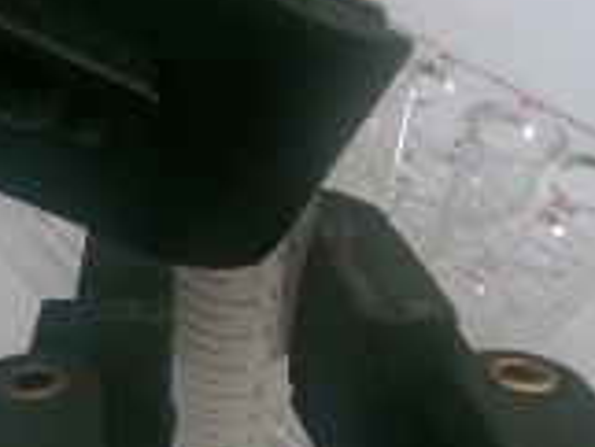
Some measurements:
Operator: If I'm looking through this camera, how far away is the surface at (364, 234)?
(A) 97 millimeters
(B) 145 millimeters
Robot: (A)
Operator: If I drew a straight line from the surface at (563, 308) to the surface at (493, 256), how long would it be?
(A) 16 millimeters
(B) 33 millimeters
Robot: (A)
Operator: Say how much deeper the surface at (463, 20) sits than the surface at (426, 426).
(A) 991 millimeters
(B) 143 millimeters
(C) 272 millimeters
(D) 520 millimeters
Robot: (C)
Operator: what is distance of the surface at (493, 256) to the camera
(A) 75 millimeters
(B) 163 millimeters
(C) 356 millimeters
(D) 34 millimeters
Robot: (B)
Operator: distance camera the surface at (378, 419)
(A) 45 millimeters
(B) 155 millimeters
(C) 83 millimeters
Robot: (C)
Operator: What depth would a depth sensor at the camera report for the surface at (563, 308)?
(A) 155 millimeters
(B) 259 millimeters
Robot: (A)
